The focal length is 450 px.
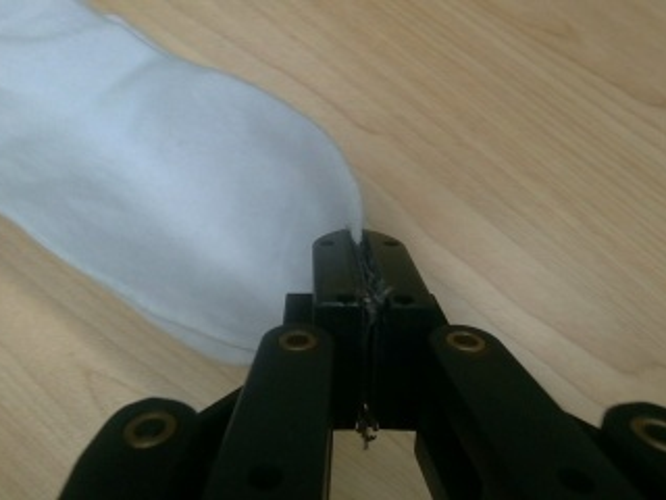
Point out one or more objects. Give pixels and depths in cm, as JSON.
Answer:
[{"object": "smooth toe fabric", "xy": [127, 178], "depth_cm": 14.4}]

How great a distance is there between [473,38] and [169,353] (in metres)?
0.171

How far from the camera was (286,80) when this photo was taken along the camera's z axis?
0.567 feet

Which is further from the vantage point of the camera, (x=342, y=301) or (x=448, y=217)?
(x=448, y=217)

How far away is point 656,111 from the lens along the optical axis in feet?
0.643

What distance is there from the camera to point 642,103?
19.6 cm

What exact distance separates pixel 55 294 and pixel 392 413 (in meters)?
0.120

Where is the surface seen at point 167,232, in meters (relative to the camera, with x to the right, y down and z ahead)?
(-0.054, -0.006, 0.143)

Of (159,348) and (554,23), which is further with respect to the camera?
(554,23)

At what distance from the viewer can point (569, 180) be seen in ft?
0.599

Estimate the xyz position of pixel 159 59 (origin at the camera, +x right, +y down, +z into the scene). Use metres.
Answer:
(-0.064, -0.071, 0.164)

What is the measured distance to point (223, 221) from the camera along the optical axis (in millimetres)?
148

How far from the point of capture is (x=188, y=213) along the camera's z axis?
145mm

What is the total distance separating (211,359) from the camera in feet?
0.460

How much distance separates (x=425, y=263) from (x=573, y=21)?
0.425ft

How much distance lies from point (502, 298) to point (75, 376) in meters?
0.148

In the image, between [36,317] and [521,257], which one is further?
[521,257]

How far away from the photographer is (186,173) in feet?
0.488
